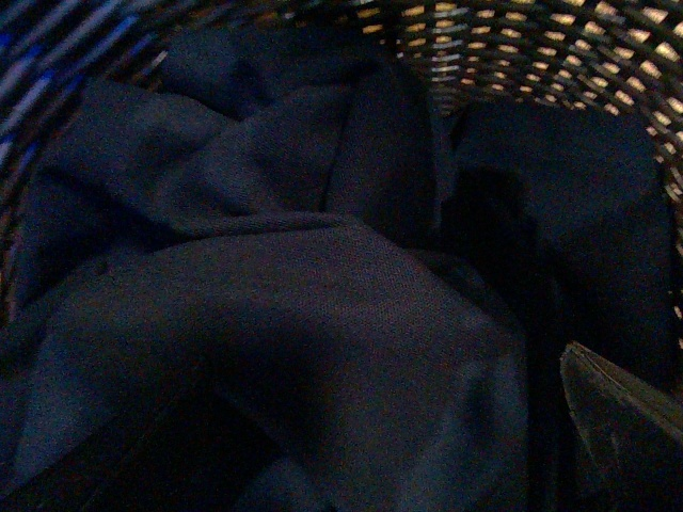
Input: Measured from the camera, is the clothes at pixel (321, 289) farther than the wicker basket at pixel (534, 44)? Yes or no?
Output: no
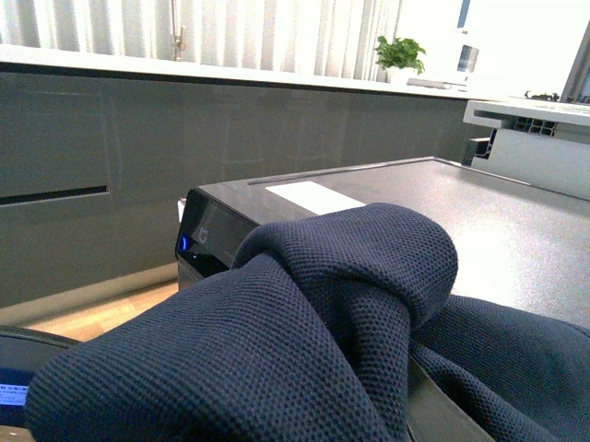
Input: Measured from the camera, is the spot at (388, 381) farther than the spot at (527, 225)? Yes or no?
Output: no
